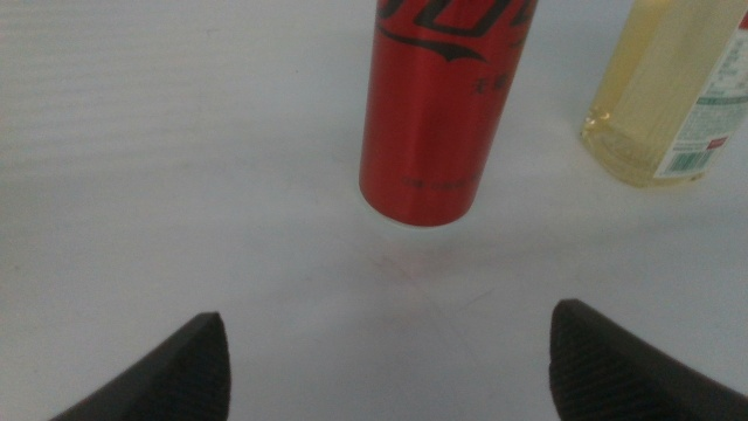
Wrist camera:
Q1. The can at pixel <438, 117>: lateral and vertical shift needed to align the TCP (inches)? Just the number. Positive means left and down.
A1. -0.8, -1.2

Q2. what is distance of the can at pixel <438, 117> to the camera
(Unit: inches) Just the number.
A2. 7.8

